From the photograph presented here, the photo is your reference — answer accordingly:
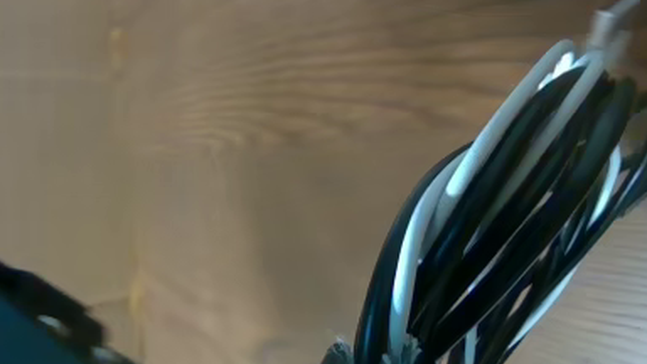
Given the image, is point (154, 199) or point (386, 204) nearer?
point (386, 204)

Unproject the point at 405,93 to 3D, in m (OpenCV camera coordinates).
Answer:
(0.051, -0.055, 0.337)

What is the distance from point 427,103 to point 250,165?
0.255 meters

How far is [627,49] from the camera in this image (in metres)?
0.217

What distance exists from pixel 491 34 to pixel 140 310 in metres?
0.862

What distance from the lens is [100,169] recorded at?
95.4 centimetres

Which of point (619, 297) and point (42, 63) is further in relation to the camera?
point (42, 63)

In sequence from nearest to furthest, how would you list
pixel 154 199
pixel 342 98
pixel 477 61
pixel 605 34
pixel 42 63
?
pixel 605 34, pixel 477 61, pixel 342 98, pixel 154 199, pixel 42 63

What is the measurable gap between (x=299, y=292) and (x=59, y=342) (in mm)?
350

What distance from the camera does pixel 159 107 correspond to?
0.777m

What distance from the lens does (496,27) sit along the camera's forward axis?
27.4 centimetres

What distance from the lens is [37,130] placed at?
90.5 centimetres

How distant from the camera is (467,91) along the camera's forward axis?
0.961 ft

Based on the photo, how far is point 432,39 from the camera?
1.029 ft

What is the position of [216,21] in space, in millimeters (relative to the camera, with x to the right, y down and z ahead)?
(-110, -168, 585)

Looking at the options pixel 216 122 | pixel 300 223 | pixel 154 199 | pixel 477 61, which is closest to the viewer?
pixel 477 61

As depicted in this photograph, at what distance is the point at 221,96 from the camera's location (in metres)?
0.587

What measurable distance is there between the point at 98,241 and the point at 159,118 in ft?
0.984

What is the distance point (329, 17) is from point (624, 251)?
26.5 centimetres

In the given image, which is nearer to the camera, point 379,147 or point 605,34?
point 605,34

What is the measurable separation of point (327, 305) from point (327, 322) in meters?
0.014

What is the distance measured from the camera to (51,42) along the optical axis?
0.912 m

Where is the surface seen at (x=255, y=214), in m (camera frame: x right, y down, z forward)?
(-0.065, 0.032, 0.539)
